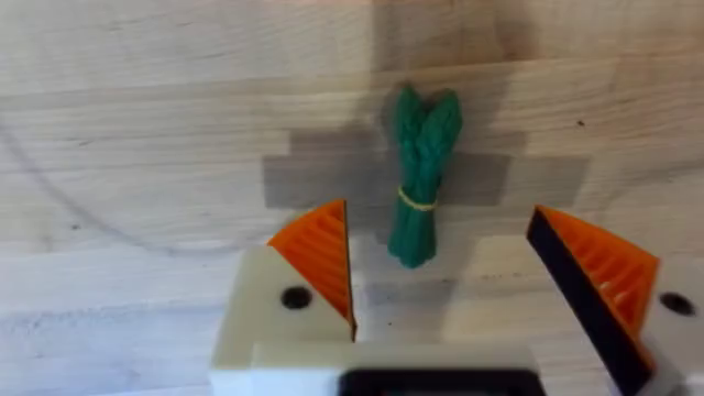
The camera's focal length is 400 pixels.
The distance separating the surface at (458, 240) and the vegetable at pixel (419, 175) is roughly 7.0cm.
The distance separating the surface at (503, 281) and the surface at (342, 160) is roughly 14.0cm.
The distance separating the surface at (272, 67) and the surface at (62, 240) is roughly 16.2cm.
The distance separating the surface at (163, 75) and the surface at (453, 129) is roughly 13.9cm.
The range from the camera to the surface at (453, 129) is 19.0cm.
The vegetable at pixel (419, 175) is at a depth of 19.8cm.
